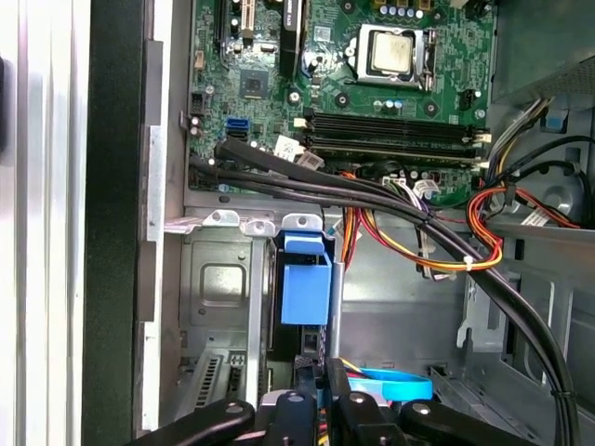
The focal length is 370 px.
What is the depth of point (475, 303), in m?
0.27
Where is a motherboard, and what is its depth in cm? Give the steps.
Location: (366, 81)
Edges: (189, 92), (487, 103)
Size in pixels = √((487 - 189)² + (103 - 92)²) = 298 px
Physical size ≈ 24.6 cm
Depth = focal length · physical size / size in pixels = 370 · 24.6 / 298 = 30.5 cm
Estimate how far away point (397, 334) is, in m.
0.33
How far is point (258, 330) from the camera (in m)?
0.16
